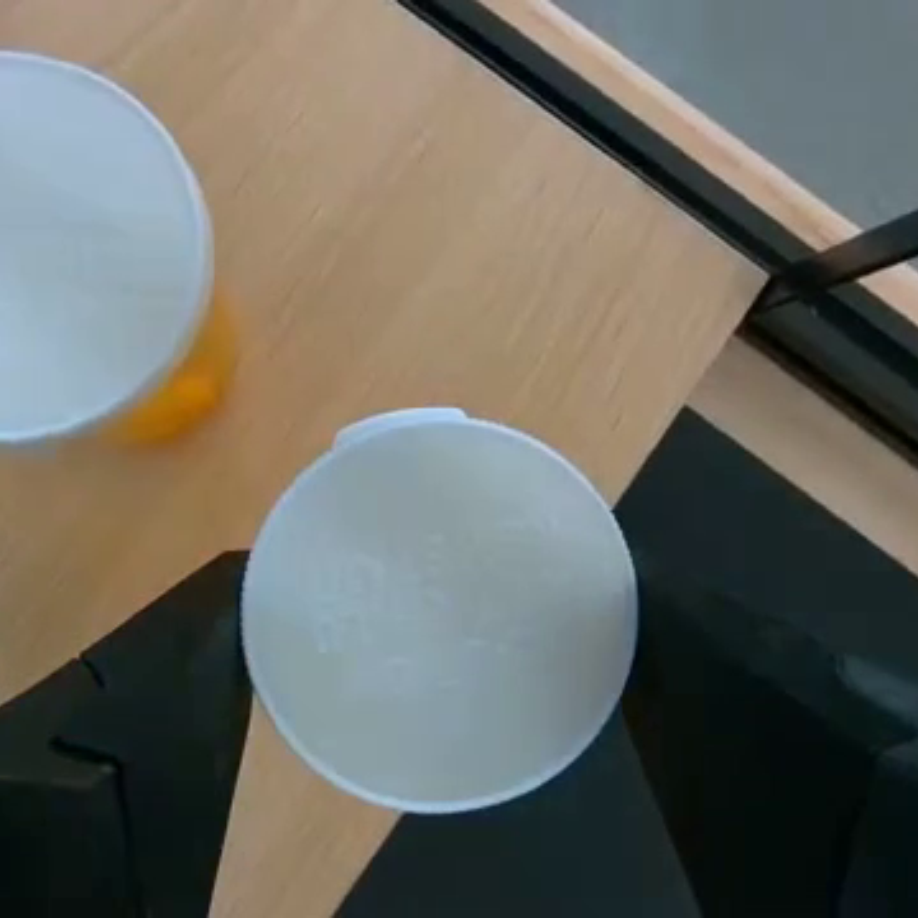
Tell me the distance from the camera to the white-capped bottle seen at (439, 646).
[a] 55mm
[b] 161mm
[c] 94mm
[c] 94mm
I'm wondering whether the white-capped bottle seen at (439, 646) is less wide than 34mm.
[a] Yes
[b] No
[b] No
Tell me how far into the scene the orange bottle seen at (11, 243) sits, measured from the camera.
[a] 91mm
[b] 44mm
[a] 91mm
